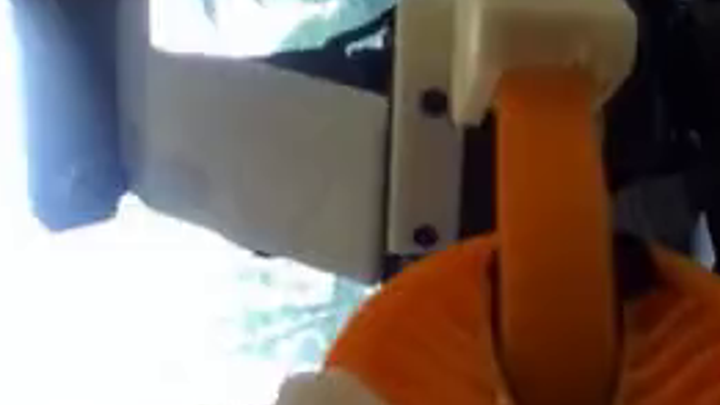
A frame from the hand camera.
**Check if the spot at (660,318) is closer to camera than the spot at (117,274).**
yep

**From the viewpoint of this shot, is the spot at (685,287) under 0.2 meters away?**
yep

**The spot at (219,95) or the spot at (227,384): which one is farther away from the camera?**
the spot at (227,384)

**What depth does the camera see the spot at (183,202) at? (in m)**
0.340 meters

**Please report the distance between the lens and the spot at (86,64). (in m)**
0.331 meters

